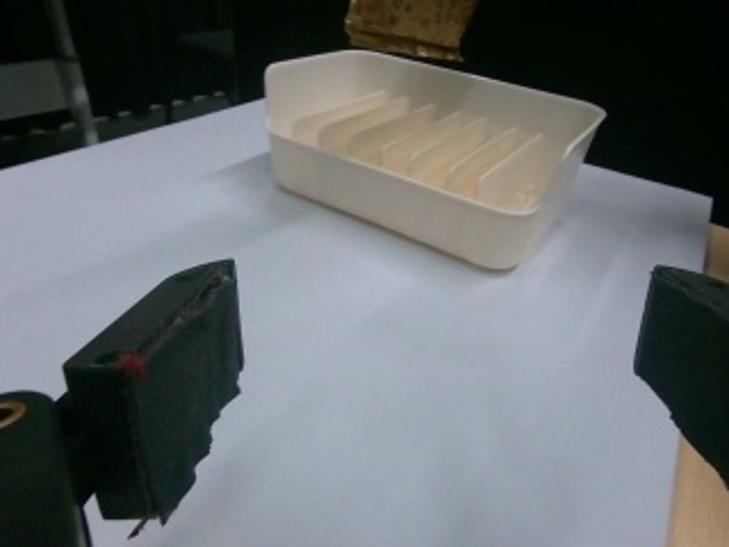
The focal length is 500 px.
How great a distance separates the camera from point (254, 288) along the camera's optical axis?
0.998ft

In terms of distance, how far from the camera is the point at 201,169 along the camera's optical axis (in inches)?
17.19

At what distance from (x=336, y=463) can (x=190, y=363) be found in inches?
5.89

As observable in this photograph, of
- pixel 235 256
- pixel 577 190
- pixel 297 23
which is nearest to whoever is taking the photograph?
pixel 235 256

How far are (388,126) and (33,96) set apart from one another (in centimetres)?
162.6

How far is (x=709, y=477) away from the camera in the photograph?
0.719ft

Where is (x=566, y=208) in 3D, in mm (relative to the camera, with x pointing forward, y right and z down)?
(424, 177, -57)

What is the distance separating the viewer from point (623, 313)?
307 mm

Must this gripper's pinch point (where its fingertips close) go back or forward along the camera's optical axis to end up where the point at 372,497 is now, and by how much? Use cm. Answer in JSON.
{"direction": "forward", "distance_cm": 8.5}

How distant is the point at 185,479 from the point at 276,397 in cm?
16.4

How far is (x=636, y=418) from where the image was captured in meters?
0.237

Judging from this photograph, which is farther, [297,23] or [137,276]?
[297,23]

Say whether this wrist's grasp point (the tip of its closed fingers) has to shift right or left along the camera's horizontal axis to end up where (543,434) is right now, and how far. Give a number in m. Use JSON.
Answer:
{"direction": "right", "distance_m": 0.068}

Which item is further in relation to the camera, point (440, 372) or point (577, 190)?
point (577, 190)

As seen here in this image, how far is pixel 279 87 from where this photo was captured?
393 mm

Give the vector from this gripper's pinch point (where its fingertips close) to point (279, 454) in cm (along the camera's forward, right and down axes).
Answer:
(9.9, -5.2, 6.9)

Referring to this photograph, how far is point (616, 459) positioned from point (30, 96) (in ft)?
6.088

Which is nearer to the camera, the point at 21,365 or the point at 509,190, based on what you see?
the point at 21,365

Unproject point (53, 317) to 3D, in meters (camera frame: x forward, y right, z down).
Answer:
(0.272, -0.165, 0.024)

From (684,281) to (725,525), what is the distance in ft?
0.613

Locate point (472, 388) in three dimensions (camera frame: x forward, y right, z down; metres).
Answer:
(0.248, 0.055, 0.058)

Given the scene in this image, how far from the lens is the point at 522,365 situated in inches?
10.38

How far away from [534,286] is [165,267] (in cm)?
23.8

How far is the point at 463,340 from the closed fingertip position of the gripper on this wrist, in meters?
0.171

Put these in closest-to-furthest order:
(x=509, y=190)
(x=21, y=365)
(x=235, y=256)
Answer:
(x=21, y=365)
(x=235, y=256)
(x=509, y=190)

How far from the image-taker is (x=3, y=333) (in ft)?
0.856

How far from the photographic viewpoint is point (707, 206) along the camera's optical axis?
0.455 meters
